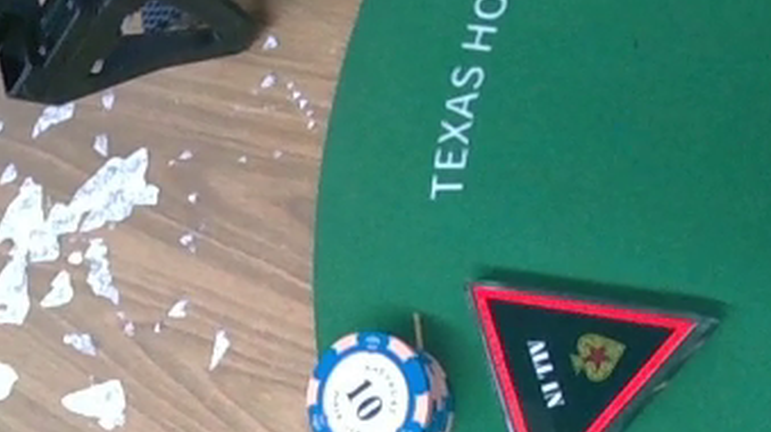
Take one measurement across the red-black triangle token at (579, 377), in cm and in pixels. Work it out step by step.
Physical size: about 5.3 cm
Edge pixels: (501, 400), (700, 343)
Size in pixels = sqrt((700 - 501)^2 + (400 - 343)^2) = 207 px
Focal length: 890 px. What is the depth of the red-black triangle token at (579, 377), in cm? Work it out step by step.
Depth = focal length * physical size / size in pixels = 890 * 5.3 / 207 = 22.8 cm
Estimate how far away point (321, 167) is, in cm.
30.2
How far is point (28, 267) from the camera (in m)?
0.376
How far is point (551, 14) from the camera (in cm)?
26.7
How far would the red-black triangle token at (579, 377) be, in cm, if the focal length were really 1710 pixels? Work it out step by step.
Depth = focal length * physical size / size in pixels = 1710 * 5.3 / 207 = 43.8 cm
